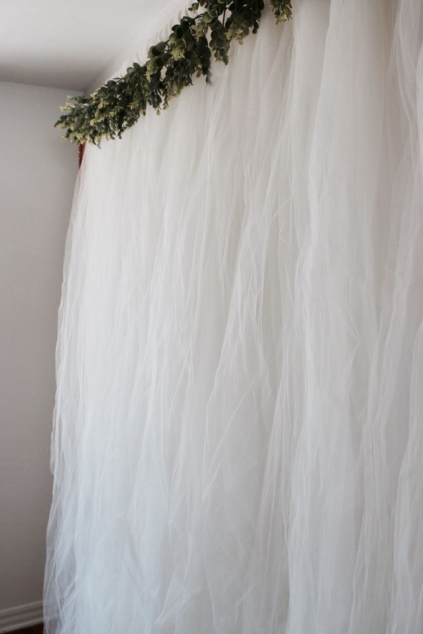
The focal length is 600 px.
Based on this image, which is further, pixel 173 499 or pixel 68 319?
pixel 68 319

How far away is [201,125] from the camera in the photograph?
67.9 inches

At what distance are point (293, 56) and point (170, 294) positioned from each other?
77 cm

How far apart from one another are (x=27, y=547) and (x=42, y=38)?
95.4 inches

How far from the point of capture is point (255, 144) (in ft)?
4.75

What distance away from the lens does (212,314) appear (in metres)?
1.63

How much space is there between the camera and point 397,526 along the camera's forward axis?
3.42 feet

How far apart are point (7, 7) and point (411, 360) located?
1947 millimetres

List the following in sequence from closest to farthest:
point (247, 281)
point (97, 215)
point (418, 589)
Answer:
point (418, 589) < point (247, 281) < point (97, 215)

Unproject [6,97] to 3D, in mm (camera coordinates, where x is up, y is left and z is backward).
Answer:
(1109, 1034, -3009)

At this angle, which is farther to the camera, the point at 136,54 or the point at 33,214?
the point at 33,214

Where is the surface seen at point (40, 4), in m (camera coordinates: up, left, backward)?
(1.10, 0.60, -2.10)

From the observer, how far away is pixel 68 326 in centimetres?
272

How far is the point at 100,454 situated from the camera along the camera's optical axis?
223cm

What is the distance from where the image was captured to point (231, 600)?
1.49 meters

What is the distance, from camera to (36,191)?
310 centimetres

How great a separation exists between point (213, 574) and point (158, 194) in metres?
1.16

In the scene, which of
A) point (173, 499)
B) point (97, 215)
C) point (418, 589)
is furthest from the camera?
point (97, 215)

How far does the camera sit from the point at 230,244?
1.57 m

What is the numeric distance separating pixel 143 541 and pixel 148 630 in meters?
0.26

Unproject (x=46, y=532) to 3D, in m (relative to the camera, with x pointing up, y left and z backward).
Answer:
(-1.07, 0.82, -3.00)

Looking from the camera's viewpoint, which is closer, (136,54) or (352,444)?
(352,444)

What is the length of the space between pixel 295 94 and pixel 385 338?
0.57 meters
